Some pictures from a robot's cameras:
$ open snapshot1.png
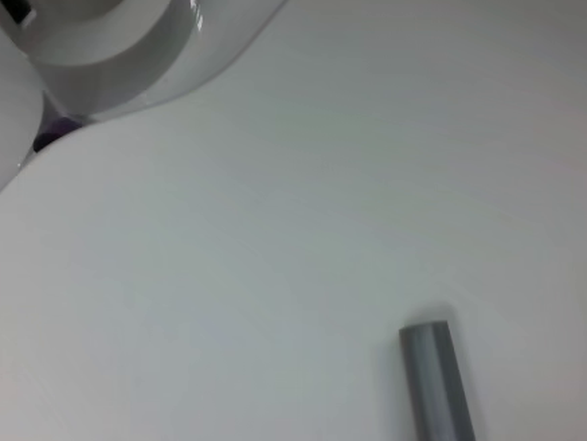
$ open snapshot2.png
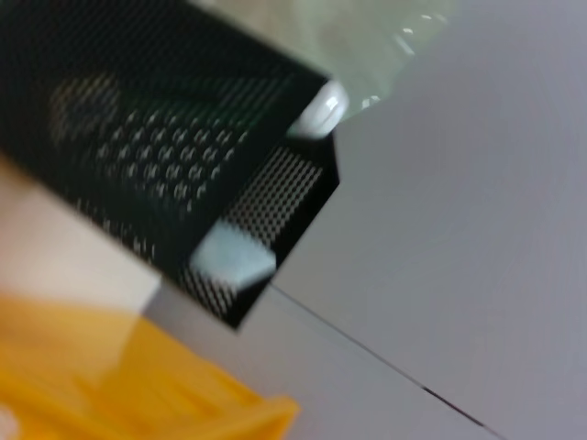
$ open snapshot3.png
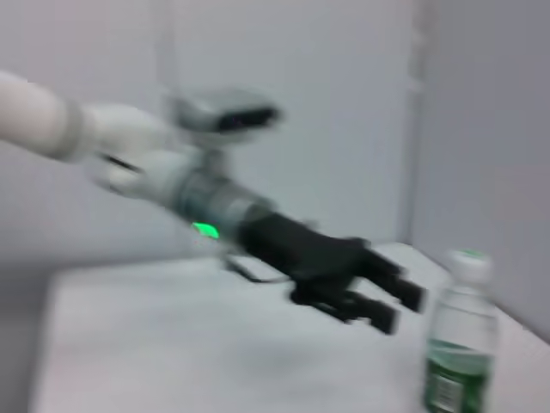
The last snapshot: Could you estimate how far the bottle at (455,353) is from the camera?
Roughly 18.1 inches.
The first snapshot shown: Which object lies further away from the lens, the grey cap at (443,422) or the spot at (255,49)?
The spot at (255,49), it's more distant.
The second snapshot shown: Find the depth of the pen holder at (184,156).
The depth is 6.1 inches.
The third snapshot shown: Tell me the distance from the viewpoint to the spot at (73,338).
Depth: 24.6 inches.
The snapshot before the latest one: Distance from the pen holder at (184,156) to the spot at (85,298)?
~7.3 inches
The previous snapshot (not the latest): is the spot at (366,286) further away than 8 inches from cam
Yes.
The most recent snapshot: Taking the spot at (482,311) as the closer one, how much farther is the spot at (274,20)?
Estimated 12.2 inches.
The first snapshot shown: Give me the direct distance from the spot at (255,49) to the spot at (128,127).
~1.6 inches
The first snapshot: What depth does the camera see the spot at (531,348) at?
The camera is 8.2 inches from the spot at (531,348).
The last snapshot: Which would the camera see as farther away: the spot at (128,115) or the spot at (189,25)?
The spot at (189,25) is further away.
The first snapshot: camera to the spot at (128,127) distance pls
8.6 inches from the camera.
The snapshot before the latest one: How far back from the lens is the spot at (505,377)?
Somewhere near 13.7 inches.
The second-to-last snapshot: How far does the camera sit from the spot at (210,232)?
The camera is 5.8 inches from the spot at (210,232).
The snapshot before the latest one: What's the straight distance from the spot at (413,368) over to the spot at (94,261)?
I get 8.2 inches.
